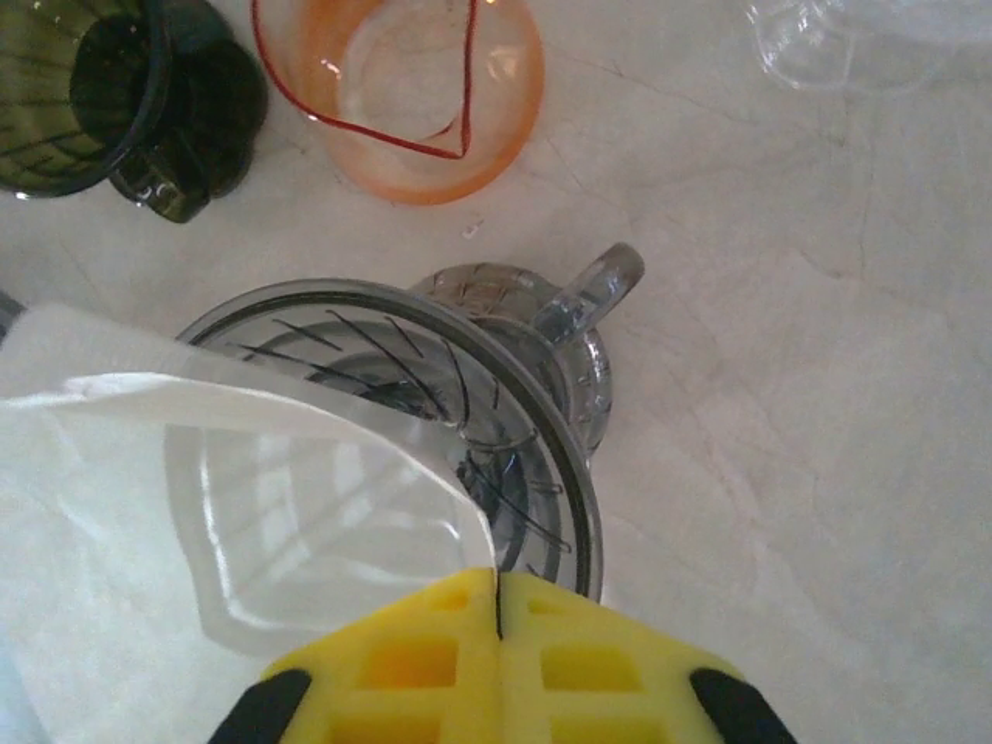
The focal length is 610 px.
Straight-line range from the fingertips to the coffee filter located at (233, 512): 5 cm.
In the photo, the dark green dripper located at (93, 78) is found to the left of the gripper.
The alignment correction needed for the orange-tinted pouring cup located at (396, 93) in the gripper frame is 4 cm to the left and 7 cm up.
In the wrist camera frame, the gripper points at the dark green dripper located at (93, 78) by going up.
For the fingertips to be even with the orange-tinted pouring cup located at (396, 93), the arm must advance 24 cm.
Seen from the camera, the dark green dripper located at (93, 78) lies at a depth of 27 cm.
